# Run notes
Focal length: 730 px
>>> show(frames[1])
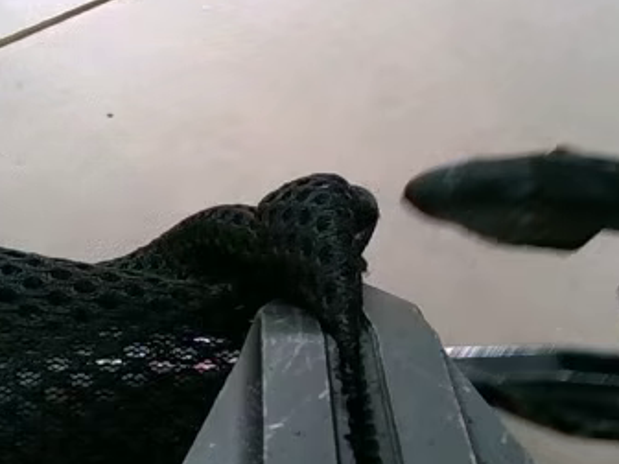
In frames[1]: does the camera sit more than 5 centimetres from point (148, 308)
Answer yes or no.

yes

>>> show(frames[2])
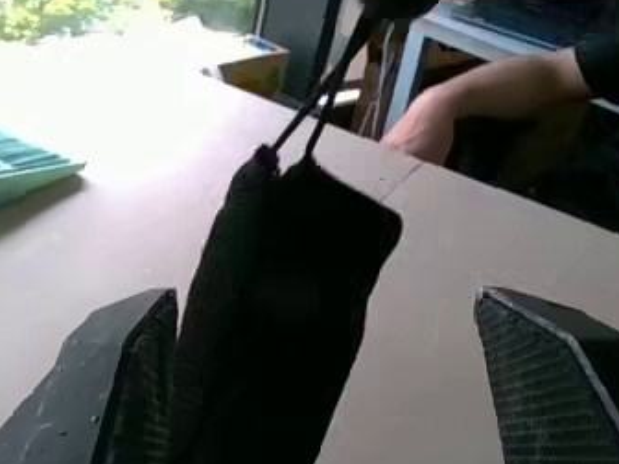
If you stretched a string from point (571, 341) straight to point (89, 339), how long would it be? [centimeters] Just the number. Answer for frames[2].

5.2

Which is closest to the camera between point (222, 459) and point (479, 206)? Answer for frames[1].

point (222, 459)

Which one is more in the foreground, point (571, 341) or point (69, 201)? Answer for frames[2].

point (571, 341)

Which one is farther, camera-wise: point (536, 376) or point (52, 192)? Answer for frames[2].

point (52, 192)

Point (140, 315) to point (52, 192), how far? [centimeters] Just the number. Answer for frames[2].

51.5

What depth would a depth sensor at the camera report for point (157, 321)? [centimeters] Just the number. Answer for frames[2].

8.7

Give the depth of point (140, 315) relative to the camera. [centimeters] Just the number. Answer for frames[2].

8.4

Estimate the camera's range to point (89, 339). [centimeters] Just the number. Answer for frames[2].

7.9

